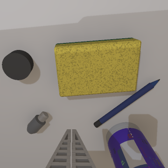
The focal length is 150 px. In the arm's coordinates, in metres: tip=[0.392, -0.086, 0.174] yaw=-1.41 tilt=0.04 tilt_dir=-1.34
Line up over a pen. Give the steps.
Pen: at (126, 103)
Spot straight below the gripper: (69, 84)
Error right in the picture ~ 0.090 m
Error up in the picture ~ -0.040 m
Picture right, in the arm's axes = (cos(yaw), sin(yaw)) = (cos(-1.41), sin(-1.41)) = (0.160, -0.987)
Picture up, in the arm's axes = (-sin(yaw), cos(yaw)) = (0.987, 0.160)
Move = error right * picture right + error up * picture up = 0.090 * (0.160, -0.987) + (-0.040) * (0.987, 0.160) = (-0.025, -0.095) m
Goal = tip + move = (0.392, -0.086) + (-0.025, -0.095) = (0.367, -0.181) m
Length of the move = sqrt((-0.025)**2 + (-0.095)**2) = 0.098 m
Lined up before moving (within 0.02 m)? 0.098 >= 0.02, so no
